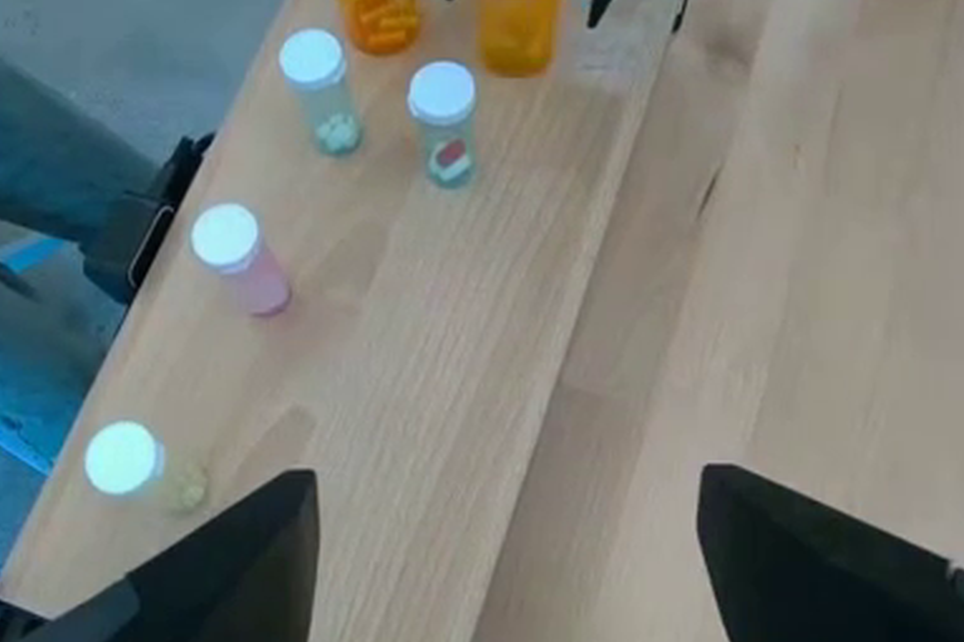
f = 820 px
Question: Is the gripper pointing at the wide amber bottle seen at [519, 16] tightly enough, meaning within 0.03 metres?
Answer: no

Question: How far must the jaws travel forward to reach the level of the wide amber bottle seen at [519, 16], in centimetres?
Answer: Estimated 29.6 centimetres.

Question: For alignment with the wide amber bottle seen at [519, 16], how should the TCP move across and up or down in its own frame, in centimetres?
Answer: The gripper should go 2.1 centimetres right and 7.3 centimetres up.

